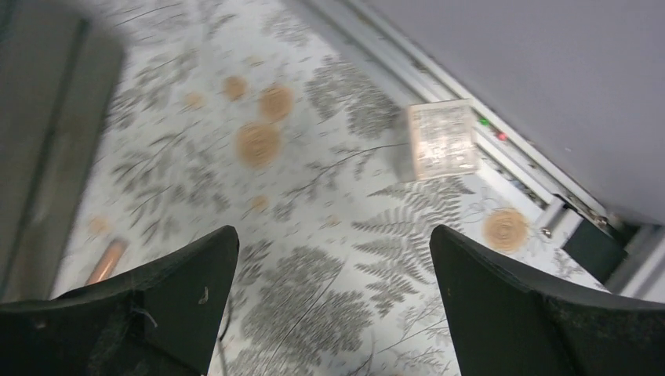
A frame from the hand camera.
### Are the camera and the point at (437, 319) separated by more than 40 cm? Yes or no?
No

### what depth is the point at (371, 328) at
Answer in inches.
12.0 in

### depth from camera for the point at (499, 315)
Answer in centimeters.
8.7 cm

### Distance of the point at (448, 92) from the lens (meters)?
0.343 m

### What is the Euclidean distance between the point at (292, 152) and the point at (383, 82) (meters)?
0.104 m

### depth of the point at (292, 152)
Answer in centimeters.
30.3 cm

